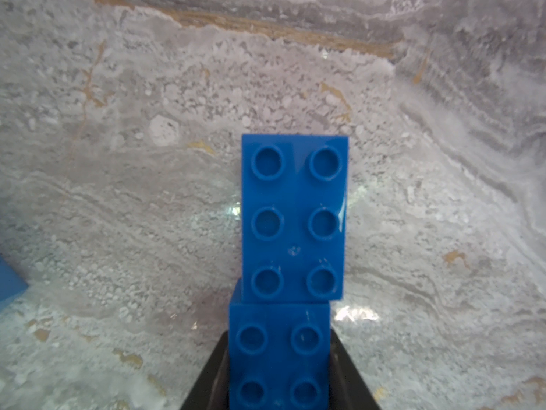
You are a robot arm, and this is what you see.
### I want to point straight at the blue brick near [295, 168]. In my camera view, up or down? Return JSON.
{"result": "up"}

### Is the blue brick near [295, 168] left or right of the gripper, and by how much? Answer in cm. Return JSON. Count right as positive.
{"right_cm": 0.4}

